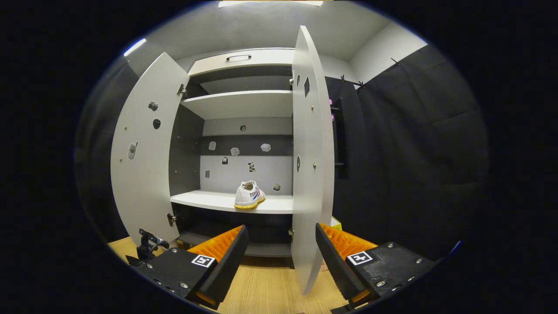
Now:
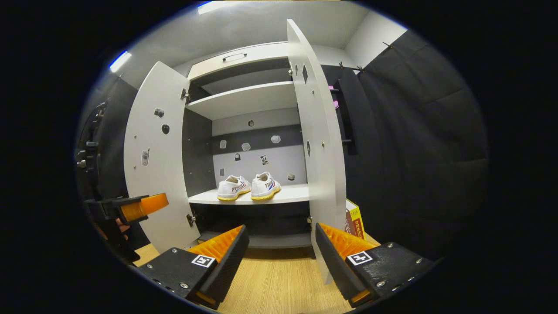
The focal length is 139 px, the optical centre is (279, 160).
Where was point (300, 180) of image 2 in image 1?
[285, 191]
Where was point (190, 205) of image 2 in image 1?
[171, 204]
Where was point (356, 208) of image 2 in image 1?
[339, 225]
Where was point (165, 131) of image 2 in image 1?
[156, 126]
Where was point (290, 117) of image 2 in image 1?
[283, 127]
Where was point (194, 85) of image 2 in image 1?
[193, 81]
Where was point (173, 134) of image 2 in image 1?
[163, 130]
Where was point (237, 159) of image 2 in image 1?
[225, 163]
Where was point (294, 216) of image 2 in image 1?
[276, 226]
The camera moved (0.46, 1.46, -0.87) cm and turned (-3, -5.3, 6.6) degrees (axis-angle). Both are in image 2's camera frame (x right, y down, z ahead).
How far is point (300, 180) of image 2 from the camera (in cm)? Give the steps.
Same point in image 1: (285, 191)
Lens distortion: small
With the camera's turn undone = (285, 191) rotated by (3, 5.3, -6.6) degrees = (301, 182)
Shift in y = 182 − 180 = 2 px, too small to triangulate
Depth by eye ≈ 69.9 cm
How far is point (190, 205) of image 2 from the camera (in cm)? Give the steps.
Same point in image 1: (171, 204)
Lens distortion: too large to triangulate
Depth by eye ≈ 46.7 cm
